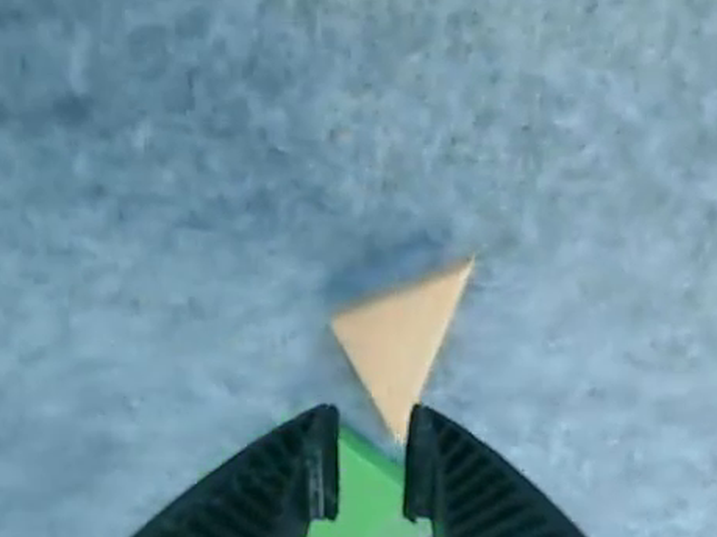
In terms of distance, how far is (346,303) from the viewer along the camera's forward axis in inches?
6.30

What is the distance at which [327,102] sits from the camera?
0.487 ft

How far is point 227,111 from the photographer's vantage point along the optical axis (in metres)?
0.149

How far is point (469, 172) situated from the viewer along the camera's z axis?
15.1 centimetres

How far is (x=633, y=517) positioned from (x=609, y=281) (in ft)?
0.209

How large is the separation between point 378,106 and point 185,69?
40mm

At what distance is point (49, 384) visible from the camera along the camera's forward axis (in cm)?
16.6

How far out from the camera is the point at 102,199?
15.5 cm

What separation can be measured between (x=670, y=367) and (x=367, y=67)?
97 millimetres

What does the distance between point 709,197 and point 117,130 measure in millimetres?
127

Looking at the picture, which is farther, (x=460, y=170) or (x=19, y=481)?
(x=19, y=481)

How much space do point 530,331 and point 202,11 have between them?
0.098 m

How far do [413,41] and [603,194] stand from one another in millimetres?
52

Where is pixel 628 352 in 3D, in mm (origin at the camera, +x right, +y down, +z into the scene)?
(63, 19, 161)

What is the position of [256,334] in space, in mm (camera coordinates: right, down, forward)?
(-23, 15, 163)

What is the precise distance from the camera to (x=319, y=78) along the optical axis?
147 mm

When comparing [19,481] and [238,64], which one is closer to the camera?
[238,64]

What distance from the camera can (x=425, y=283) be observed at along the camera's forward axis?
0.478 feet

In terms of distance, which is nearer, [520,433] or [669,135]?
[669,135]

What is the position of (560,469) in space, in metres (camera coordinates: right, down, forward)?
(0.050, 0.049, 0.170)

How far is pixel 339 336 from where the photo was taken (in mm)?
153
